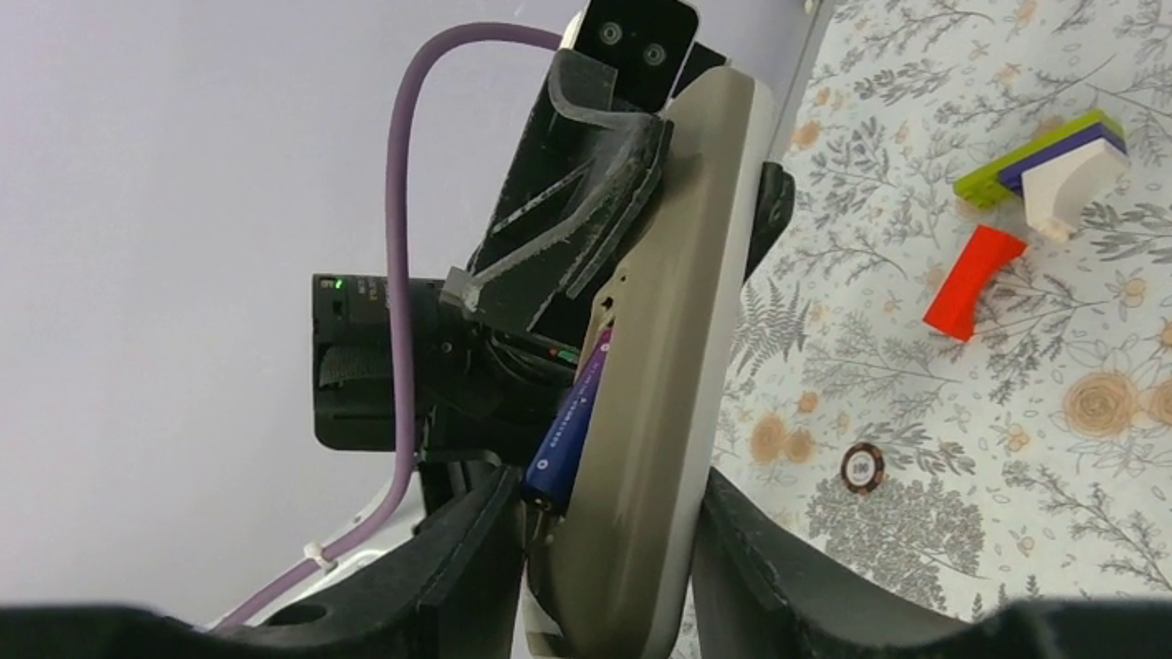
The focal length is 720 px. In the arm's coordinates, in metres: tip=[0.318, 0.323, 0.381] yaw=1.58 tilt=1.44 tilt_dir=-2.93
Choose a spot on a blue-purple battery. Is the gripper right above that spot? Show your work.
Blue-purple battery: at (553, 471)
Going straight down, the gripper lands at: (607, 480)
Error right in the picture ~ 0.001 m
Error up in the picture ~ -0.001 m
Picture right, in the arm's axes = (cos(yaw), sin(yaw)) = (cos(1.58), sin(1.58)) = (-0.009, 1.000)
Picture up, in the arm's axes = (-sin(yaw), cos(yaw)) = (-1.000, -0.009)
Move = error right * picture right + error up * picture up = 0.001 * (-0.009, 1.000) + (-0.001) * (-1.000, -0.009) = (0.001, 0.001) m
New position = tip + move = (0.318, 0.323) + (0.001, 0.001) = (0.319, 0.324) m
Length of the move = sqrt(0.001**2 + 0.001**2) = 0.001 m
Lined up (within 0.02 m)? 0.001 < 0.02, so yes
